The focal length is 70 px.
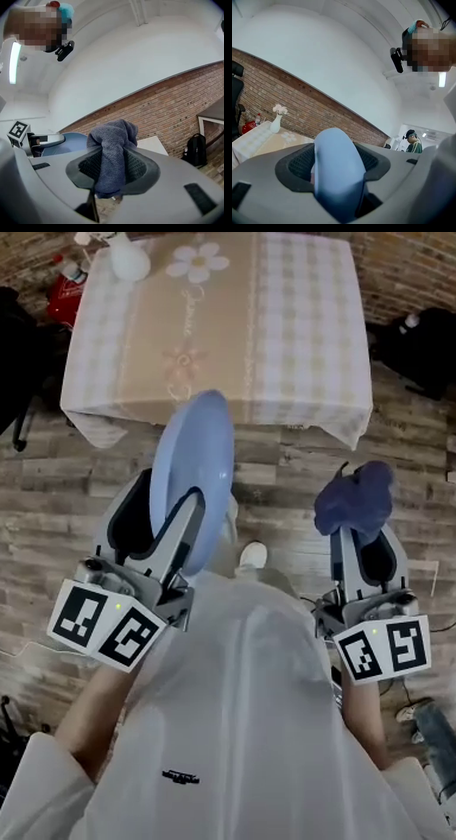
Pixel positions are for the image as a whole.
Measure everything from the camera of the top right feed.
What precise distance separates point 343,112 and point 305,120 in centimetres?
74.8

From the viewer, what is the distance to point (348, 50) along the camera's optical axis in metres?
1.049

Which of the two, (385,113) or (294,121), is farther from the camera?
(385,113)

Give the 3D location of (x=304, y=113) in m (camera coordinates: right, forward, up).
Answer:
(-0.635, 0.960, -0.026)

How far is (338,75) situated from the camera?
1.022m

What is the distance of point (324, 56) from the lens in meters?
0.858

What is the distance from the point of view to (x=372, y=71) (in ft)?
4.616

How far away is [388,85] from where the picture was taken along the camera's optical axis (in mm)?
1837

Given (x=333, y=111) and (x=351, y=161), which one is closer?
(x=351, y=161)

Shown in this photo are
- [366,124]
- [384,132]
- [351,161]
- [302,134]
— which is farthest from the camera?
[384,132]

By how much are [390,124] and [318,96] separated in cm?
246.0

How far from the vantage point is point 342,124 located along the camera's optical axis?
4.515 feet

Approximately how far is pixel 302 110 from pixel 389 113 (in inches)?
94.37

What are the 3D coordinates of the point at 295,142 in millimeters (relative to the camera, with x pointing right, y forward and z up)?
(-575, 632, -372)

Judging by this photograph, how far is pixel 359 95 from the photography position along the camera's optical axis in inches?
50.11

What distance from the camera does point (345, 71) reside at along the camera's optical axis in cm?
106.8

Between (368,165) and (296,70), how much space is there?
3.767 feet

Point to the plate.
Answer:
(336, 170)
